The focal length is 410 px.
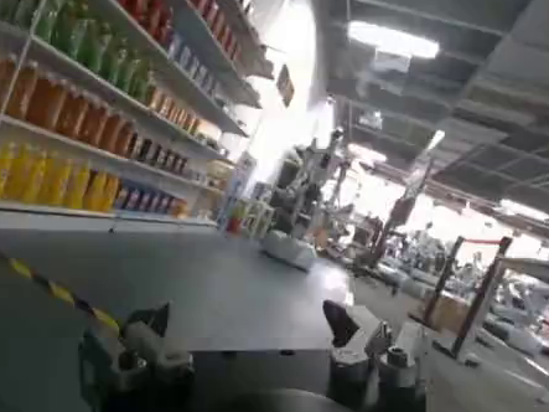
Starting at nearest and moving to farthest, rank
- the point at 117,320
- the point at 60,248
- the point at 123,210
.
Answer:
1. the point at 117,320
2. the point at 60,248
3. the point at 123,210

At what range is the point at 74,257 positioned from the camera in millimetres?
1604

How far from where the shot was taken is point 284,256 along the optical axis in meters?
5.004

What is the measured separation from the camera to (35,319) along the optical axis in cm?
96.4

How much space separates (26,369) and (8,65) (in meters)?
1.238

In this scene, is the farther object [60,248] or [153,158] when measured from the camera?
[153,158]

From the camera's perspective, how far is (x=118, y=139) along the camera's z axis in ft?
7.442

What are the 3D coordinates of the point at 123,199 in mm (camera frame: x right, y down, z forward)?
(-1060, -48, 2780)

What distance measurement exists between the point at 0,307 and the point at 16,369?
0.922 feet

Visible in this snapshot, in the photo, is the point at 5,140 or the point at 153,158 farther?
the point at 153,158

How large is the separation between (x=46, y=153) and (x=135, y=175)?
112.2cm

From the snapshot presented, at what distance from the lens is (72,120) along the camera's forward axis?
1.840 m

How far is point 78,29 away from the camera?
1.652 metres

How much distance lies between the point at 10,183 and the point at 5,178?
98mm

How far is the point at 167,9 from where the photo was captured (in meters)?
2.325

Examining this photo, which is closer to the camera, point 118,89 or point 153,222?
point 118,89

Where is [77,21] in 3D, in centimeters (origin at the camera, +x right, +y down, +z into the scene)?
(-82.0, -76.6, 163.9)

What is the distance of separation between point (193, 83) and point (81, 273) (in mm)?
1692

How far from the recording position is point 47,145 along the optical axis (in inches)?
71.03

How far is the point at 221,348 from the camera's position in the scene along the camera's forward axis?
1355 millimetres

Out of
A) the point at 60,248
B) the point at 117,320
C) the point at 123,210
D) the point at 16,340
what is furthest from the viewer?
the point at 123,210

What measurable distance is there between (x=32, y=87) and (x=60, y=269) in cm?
72.8

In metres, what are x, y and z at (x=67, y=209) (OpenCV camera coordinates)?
(-1.024, 0.015, 1.931)
